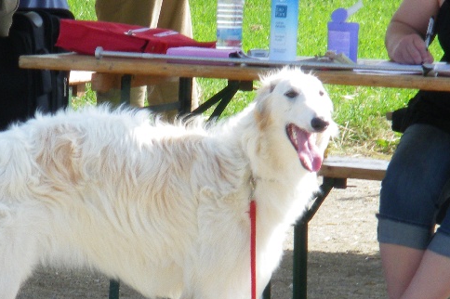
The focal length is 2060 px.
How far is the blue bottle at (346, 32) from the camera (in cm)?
950.0
